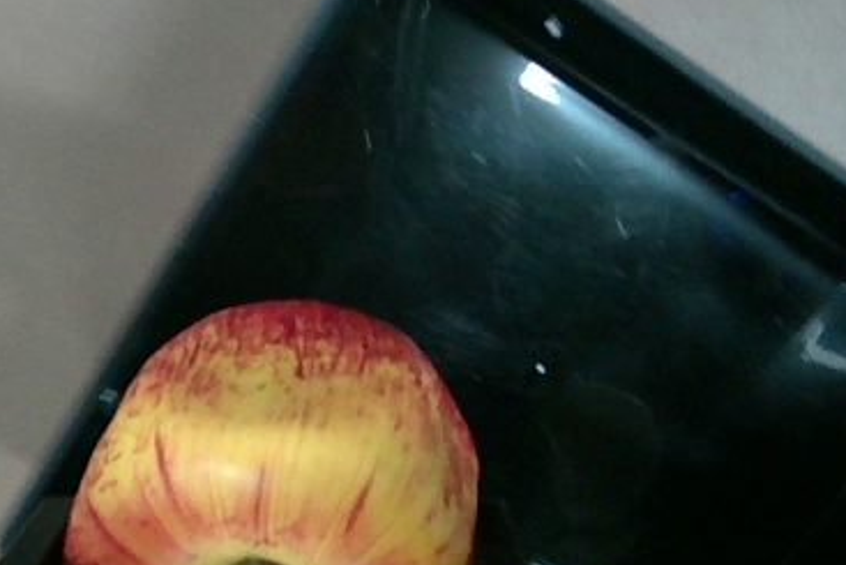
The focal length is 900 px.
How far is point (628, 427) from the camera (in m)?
0.380
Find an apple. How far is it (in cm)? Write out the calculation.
Position in the image: (275, 533)
Edges: (65, 538), (473, 538)
Span in the image = 473 - 65 = 408 px
Physical span ~ 6.1 cm
Depth = focal length * physical span / span in the image = 900 * 6.1 / 408 = 13.5 cm
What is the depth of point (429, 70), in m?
0.340
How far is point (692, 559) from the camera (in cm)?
39.9
